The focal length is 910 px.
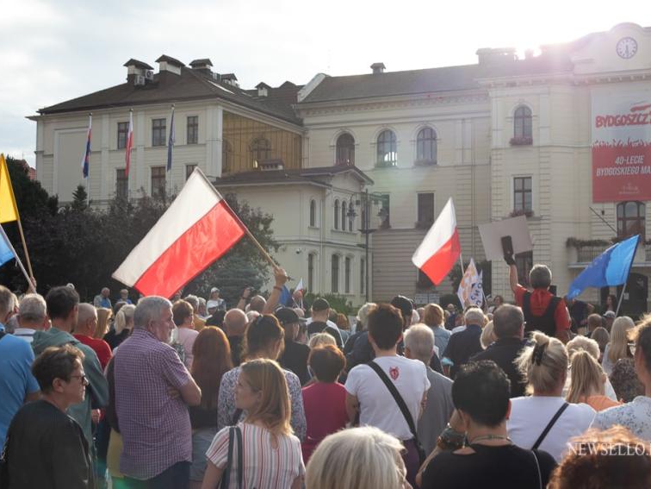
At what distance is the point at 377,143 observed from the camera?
58283 millimetres

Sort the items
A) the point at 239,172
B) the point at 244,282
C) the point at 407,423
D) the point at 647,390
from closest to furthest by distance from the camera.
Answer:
the point at 647,390
the point at 407,423
the point at 244,282
the point at 239,172

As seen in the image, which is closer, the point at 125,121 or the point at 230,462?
the point at 230,462

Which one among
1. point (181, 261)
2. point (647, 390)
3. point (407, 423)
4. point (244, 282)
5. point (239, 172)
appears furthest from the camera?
point (239, 172)

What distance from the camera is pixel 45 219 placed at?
4435 cm

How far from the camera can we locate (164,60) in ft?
195

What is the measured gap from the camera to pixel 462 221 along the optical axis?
183 feet

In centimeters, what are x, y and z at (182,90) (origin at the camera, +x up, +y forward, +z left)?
(948, 5593, 877)

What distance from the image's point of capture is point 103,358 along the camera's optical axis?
25.2 ft

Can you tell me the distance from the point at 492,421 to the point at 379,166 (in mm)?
54514

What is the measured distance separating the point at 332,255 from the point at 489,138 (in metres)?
11.9

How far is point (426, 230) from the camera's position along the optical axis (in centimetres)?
5660

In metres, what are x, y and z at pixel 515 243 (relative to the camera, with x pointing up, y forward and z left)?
(0.01, 12.92, -2.71)

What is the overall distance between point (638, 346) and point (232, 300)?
35.9 meters

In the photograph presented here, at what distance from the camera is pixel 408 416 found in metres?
6.19

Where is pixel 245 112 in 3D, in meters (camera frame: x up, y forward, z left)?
(8.20, 56.58, 4.96)

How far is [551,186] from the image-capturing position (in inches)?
1921

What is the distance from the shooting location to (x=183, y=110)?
181 ft

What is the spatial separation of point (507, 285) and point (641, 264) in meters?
6.89

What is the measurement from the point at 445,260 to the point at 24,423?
1330 centimetres

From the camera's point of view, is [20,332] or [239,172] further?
[239,172]

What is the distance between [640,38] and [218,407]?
1820 inches

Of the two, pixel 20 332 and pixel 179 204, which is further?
pixel 179 204
